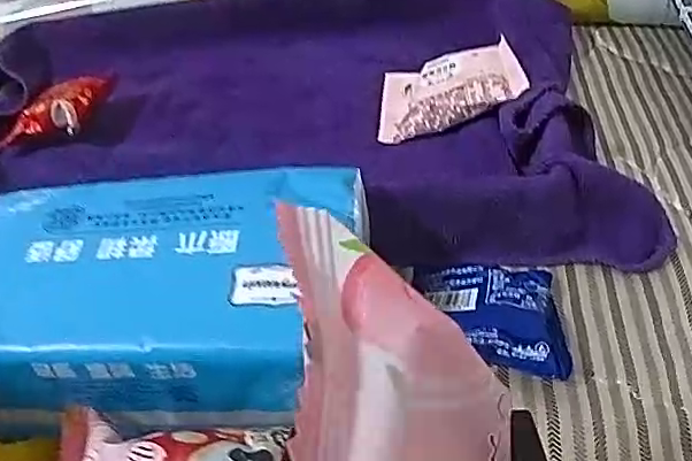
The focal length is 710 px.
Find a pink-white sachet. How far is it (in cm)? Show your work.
Pixel: (453, 83)
Endpoints: (380, 112), (522, 67)
Apparent span = √((522 − 380)² + (112 − 67)²) = 149 px
Actual span ≈ 7.9 cm
Distance = focal length × actual span ÷ apparent span = 710 × 7.9 ÷ 149 = 37.6 cm
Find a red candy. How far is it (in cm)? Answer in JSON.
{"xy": [55, 108], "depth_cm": 34.6}
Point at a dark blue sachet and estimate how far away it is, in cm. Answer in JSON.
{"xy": [499, 317], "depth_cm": 25.1}
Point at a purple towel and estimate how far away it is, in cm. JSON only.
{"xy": [250, 98], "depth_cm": 38.9}
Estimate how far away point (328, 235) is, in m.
0.107
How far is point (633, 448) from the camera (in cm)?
23.0
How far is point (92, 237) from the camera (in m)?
0.227
